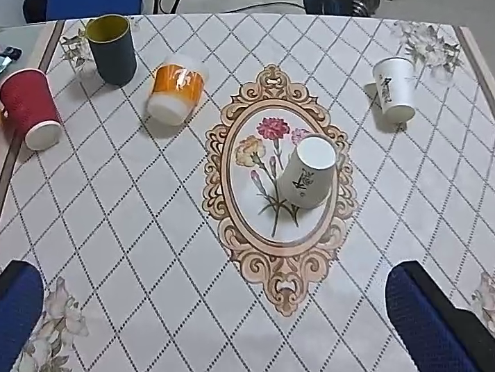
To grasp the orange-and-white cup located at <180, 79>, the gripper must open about 7.0 centimeters.
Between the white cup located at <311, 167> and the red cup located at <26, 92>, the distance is 43.5 centimeters.
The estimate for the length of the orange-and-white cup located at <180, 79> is 10.7 centimeters.
